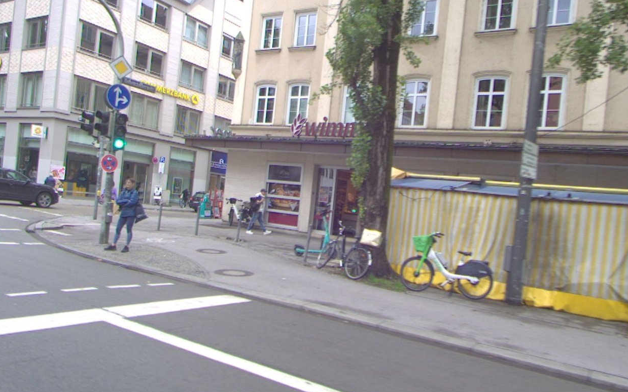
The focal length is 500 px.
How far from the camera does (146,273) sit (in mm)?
9588

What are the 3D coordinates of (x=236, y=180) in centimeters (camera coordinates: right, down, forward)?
(-342, -68, 2242)

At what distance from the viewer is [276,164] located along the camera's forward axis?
21.2m

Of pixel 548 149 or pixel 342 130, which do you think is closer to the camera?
pixel 548 149

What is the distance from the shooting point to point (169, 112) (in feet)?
125

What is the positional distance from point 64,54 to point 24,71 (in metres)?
3.94

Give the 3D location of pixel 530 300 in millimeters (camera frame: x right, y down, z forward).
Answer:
(4076, 1887, 9209)

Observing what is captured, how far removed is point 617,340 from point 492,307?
2065 mm

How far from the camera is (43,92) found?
3158 cm

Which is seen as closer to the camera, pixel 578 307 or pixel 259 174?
pixel 578 307

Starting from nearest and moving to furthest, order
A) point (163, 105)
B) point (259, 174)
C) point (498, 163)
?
point (498, 163)
point (259, 174)
point (163, 105)

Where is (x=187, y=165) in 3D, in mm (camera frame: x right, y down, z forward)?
(-10103, -2311, 40688)

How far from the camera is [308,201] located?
20.2 metres

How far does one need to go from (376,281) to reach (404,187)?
227 centimetres

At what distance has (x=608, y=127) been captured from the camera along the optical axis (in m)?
14.6

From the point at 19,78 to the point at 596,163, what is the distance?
3382 centimetres

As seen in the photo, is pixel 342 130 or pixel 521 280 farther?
pixel 342 130

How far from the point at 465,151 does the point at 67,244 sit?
37.2 feet

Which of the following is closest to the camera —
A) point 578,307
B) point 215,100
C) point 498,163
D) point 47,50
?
point 578,307

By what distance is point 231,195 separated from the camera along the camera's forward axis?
2251 cm

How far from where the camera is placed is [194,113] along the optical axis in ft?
132

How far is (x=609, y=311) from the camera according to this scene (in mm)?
8508

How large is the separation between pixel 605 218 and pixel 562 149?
5.45 metres
